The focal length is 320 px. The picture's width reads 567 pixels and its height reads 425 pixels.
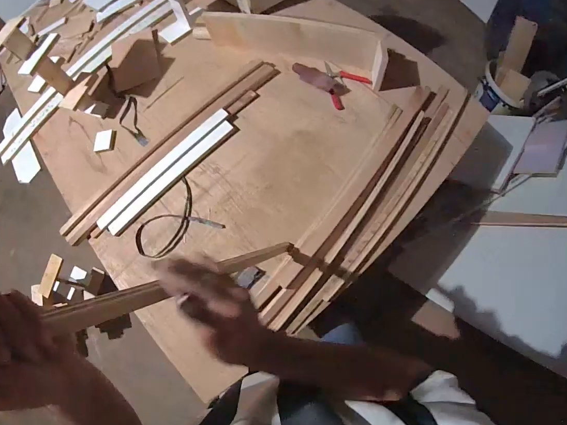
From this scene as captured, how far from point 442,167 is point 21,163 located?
144.4 cm

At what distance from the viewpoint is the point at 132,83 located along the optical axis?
94.4 cm

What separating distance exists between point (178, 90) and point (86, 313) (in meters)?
0.883

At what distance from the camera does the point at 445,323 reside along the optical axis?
104.2 cm

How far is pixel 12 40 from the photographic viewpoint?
54.0 centimetres

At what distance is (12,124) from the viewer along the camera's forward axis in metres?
0.945

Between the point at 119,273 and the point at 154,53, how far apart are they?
77.8cm

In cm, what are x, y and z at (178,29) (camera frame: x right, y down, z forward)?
(-34.2, -67.4, 96.8)

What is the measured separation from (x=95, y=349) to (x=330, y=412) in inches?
65.05

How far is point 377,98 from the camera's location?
2.919ft

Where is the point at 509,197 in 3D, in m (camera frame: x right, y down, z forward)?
(1.240, -0.100, 1.394)

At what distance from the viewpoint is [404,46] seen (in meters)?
0.928

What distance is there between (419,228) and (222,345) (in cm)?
111.1

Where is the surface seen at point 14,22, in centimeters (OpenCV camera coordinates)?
(-72.2, -58.5, 54.1)

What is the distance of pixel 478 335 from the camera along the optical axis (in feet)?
2.941

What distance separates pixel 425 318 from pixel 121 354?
1555 millimetres

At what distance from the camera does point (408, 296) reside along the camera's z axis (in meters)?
1.211

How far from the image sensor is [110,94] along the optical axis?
0.931m
